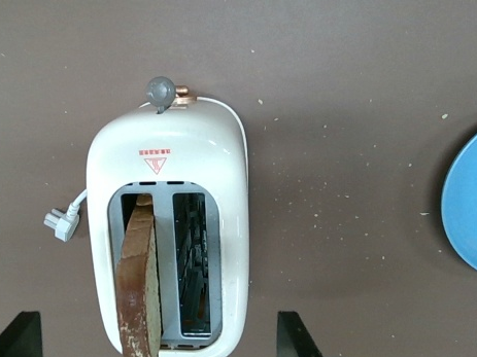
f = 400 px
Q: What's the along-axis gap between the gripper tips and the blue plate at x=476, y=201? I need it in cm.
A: approx. 27.0 cm
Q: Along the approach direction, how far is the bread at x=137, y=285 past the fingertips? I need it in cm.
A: approx. 9.4 cm
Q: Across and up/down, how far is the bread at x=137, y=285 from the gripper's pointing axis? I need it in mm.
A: left 21 mm, then down 22 mm
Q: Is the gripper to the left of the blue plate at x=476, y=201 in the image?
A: yes
